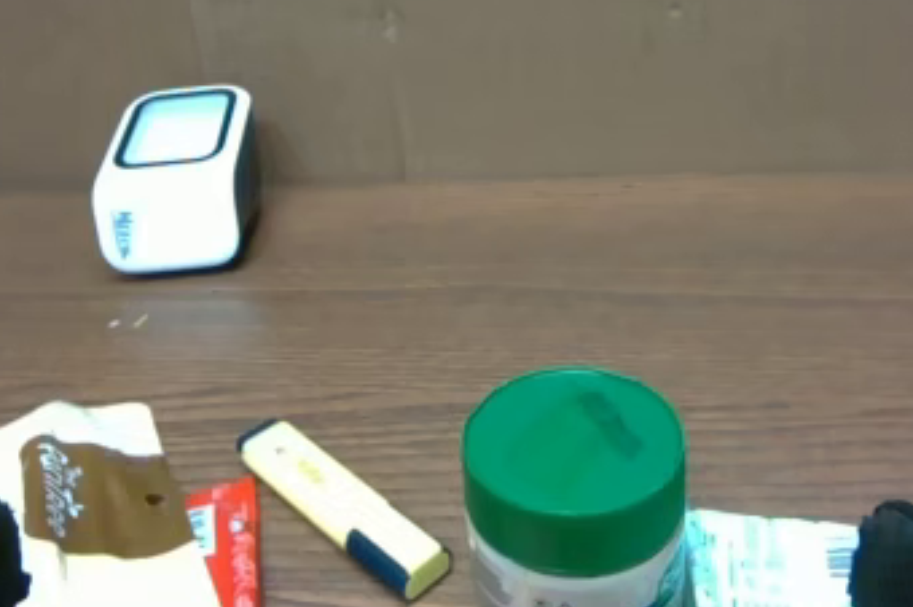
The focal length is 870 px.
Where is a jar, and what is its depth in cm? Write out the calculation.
Location: (575, 439)
Opposite edges: (471, 537), (680, 537)
Size in pixels = 680 - 471 = 209 px
Physical size ≈ 5.8 cm
Depth = focal length * physical size / size in pixels = 870 * 5.8 / 209 = 24.1 cm
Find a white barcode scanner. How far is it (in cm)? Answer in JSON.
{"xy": [175, 181], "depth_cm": 53.2}
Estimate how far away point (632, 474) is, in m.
0.237
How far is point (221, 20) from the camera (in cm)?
63.4
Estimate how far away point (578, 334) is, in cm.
45.0
